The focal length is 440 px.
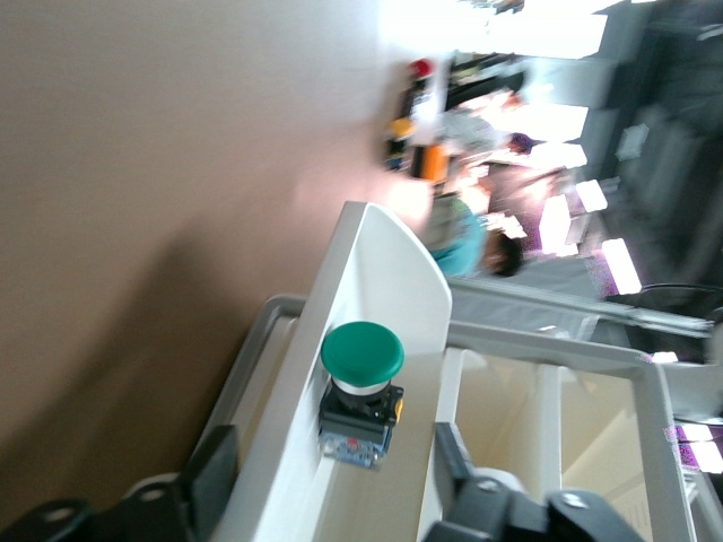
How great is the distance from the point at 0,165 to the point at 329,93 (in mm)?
325

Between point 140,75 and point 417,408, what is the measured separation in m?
0.238

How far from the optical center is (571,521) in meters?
0.095

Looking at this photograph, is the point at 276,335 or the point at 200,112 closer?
the point at 200,112

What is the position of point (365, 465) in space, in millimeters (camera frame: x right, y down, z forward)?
(0, 91, 210)

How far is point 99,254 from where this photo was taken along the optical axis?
0.587 feet

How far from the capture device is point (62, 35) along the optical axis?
0.149m

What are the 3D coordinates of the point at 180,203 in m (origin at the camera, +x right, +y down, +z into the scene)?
(-0.095, -0.037, 0.225)

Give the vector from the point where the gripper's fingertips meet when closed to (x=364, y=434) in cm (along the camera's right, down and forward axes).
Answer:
(1.0, 0.6, 2.4)

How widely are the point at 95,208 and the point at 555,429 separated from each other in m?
0.285

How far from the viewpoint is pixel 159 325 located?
0.225m

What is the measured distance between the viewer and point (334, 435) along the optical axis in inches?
7.59

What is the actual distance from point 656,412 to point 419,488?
16.0 cm

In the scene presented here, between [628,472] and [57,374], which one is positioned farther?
[628,472]

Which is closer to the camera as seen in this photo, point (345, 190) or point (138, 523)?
point (138, 523)

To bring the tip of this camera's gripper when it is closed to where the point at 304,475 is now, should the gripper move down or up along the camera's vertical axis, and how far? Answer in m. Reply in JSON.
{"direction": "down", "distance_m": 0.028}

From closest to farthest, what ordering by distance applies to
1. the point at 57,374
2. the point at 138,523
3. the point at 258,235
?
the point at 138,523 → the point at 57,374 → the point at 258,235

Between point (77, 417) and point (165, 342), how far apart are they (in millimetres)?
58

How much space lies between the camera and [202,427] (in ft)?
0.931

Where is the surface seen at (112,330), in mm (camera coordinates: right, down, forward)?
(-112, 24, 193)

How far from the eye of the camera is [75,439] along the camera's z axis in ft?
0.597

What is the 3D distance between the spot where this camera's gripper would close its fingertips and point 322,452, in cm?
4.8

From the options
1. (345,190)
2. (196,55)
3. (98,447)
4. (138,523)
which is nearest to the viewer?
(138,523)

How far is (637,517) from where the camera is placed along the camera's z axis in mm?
259

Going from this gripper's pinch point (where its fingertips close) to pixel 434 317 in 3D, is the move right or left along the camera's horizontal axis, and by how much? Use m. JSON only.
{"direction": "right", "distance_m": 0.053}

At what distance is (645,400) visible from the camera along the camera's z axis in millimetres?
290

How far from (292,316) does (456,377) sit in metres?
0.135
